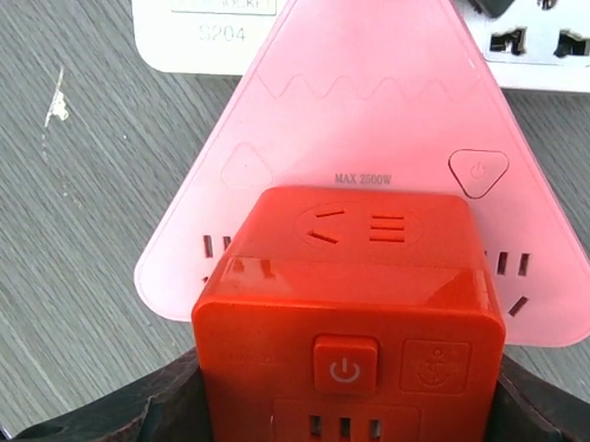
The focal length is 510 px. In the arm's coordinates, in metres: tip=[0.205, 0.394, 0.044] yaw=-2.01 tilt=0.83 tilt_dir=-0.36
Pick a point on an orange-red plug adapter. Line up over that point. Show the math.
Orange-red plug adapter: pixel (350, 330)
Spot straight below the gripper: (351, 343)
Offset right in the image ≈ 0.005 m
Offset up in the image ≈ 0.011 m
Image right, in the arm's axes = (cos(yaw), sin(yaw)) = (cos(-2.01), sin(-2.01)) = (-0.425, -0.905)
Image up, in the arm's axes = (-sin(yaw), cos(yaw)) = (0.905, -0.425)
Move = offset right · image right + offset up · image up = 0.005 · (-0.425, -0.905) + 0.011 · (0.905, -0.425) = (0.008, -0.009) m
Goal = tip + move = (0.205, 0.394) + (0.008, -0.009) = (0.213, 0.385) m
Distance to move = √(0.008² + (-0.009)²) = 0.012 m
Lined up before the move (within 0.02 m)? 0.012 < 0.02, so yes
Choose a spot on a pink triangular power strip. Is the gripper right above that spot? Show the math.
Pink triangular power strip: pixel (368, 106)
Spot straight below the gripper: (351, 343)
Offset right in the image ≈ 0.005 m
Offset up in the image ≈ 0.064 m
Image right, in the arm's axes = (cos(yaw), sin(yaw)) = (cos(-2.01), sin(-2.01)) = (-0.425, -0.905)
Image up, in the arm's axes = (-sin(yaw), cos(yaw)) = (0.905, -0.425)
Move = offset right · image right + offset up · image up = 0.005 · (-0.425, -0.905) + 0.064 · (0.905, -0.425) = (0.056, -0.032) m
Goal = tip + move = (0.205, 0.394) + (0.056, -0.032) = (0.261, 0.362) m
Distance to move = √(0.056² + (-0.032)²) = 0.064 m
Lined up (within 0.02 m)? 0.064 ≥ 0.02, so no
